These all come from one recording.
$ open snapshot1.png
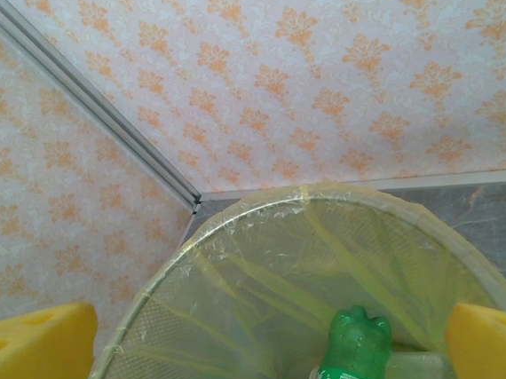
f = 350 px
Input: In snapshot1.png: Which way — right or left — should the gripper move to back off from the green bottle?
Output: left
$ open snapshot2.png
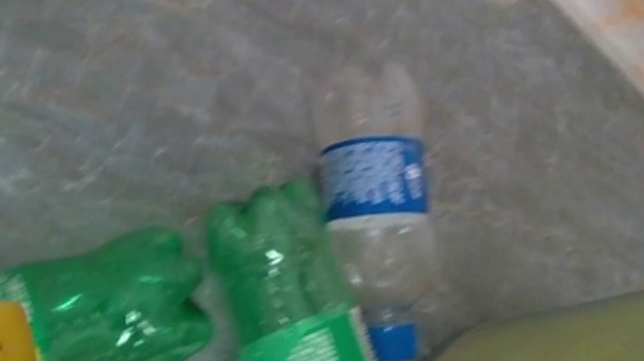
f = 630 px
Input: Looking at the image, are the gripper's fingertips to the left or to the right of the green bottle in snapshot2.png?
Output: right
